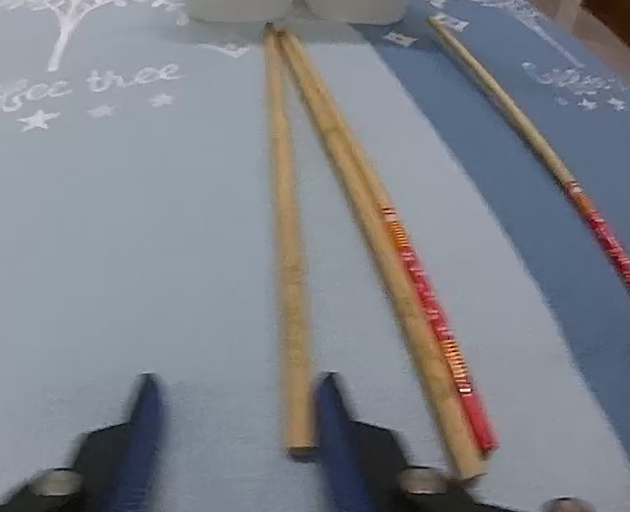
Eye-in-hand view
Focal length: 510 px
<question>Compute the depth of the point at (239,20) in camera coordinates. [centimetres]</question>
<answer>27.4 centimetres.</answer>
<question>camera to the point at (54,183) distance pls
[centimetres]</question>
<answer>16.8 centimetres.</answer>
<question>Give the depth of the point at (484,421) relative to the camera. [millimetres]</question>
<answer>127 millimetres.</answer>
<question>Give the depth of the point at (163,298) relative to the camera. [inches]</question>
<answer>5.6 inches.</answer>
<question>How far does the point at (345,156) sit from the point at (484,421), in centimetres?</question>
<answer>10.8 centimetres.</answer>
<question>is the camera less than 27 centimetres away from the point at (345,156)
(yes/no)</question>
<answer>Yes.</answer>
